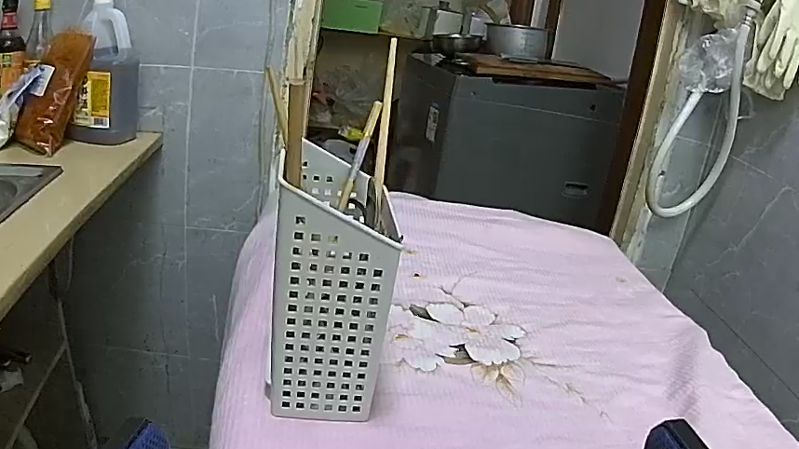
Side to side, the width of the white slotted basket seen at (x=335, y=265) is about 7.1 cm.
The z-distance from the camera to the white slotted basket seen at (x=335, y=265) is 33.0 cm.
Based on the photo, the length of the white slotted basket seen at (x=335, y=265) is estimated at 18.7 cm.
